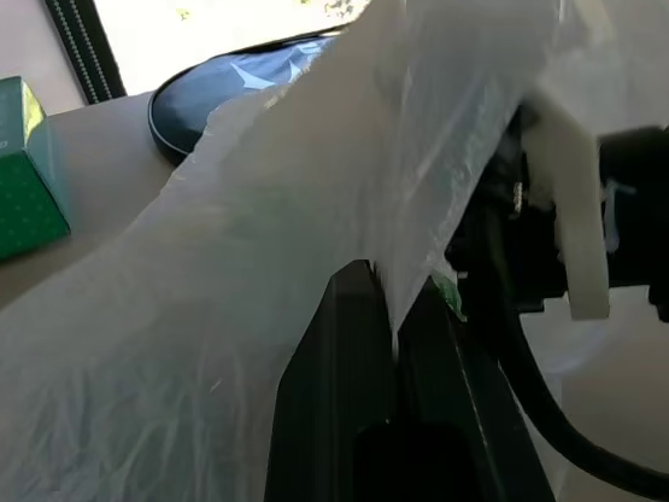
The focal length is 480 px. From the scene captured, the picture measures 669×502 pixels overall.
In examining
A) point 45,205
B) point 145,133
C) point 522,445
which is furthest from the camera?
point 145,133

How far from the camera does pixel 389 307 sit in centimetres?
7.3

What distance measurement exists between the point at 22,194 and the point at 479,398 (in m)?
0.341

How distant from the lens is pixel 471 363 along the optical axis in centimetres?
6.5

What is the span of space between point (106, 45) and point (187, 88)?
422mm

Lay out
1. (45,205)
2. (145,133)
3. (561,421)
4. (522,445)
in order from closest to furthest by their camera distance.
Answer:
1. (522,445)
2. (561,421)
3. (45,205)
4. (145,133)

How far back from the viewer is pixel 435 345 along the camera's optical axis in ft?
0.217

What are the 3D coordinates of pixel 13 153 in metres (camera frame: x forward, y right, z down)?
(0.294, -0.202, -0.061)

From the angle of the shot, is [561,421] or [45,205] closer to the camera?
[561,421]

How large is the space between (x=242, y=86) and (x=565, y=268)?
45.1 centimetres

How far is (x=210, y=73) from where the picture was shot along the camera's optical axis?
1.715 feet

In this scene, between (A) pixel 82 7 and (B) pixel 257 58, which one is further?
(A) pixel 82 7

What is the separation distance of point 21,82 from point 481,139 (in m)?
0.416

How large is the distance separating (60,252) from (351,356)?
0.346 metres

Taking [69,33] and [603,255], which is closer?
[603,255]

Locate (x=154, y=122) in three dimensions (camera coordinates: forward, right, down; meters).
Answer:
(0.450, -0.172, -0.123)

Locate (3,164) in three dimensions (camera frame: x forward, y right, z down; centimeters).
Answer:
(29.4, -20.9, -5.4)

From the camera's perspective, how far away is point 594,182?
0.096m

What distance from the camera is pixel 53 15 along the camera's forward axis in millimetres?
721

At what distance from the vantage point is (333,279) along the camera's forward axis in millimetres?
80

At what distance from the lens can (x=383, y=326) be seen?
0.223ft

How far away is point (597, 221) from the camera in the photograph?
0.099m

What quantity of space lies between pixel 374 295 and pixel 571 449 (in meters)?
0.057
